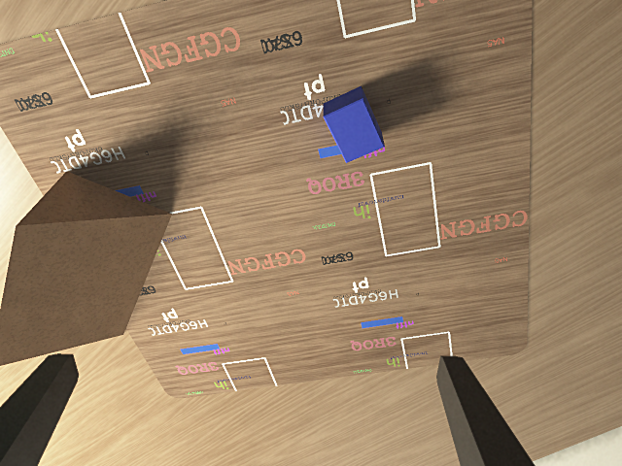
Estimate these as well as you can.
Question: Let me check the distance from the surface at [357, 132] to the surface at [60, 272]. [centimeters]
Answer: 20.7

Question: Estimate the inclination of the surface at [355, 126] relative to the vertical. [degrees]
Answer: 90

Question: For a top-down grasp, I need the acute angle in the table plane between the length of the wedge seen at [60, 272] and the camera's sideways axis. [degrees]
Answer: 63

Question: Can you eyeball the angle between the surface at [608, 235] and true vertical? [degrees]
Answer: 90

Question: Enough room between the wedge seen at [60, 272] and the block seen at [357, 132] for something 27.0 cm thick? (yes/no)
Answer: No.

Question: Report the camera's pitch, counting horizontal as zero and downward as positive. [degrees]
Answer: 55

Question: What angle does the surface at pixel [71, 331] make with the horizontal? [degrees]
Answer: 42

